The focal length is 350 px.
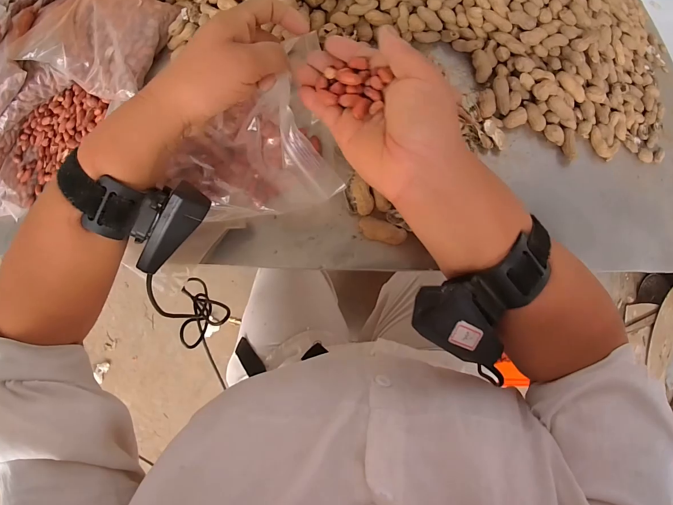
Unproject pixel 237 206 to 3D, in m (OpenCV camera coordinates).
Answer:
(-0.083, -0.039, 0.282)

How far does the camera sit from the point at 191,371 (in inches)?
42.48

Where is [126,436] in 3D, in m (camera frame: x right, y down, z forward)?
(-0.158, 0.139, 0.200)

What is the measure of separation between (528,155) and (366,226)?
7.03 inches

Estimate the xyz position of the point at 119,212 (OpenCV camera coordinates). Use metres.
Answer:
(-0.133, -0.025, 0.183)

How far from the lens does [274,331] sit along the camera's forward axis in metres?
0.527

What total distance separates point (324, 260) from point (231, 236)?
8.6 centimetres

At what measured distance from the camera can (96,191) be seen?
0.171 meters

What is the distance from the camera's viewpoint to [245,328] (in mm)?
555

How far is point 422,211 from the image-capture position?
0.201m

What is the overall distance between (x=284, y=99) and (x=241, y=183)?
0.100m

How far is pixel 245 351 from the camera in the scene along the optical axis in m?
0.528

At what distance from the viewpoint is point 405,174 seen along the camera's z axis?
0.634 feet

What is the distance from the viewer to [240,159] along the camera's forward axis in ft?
0.967

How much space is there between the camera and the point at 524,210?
0.200 m
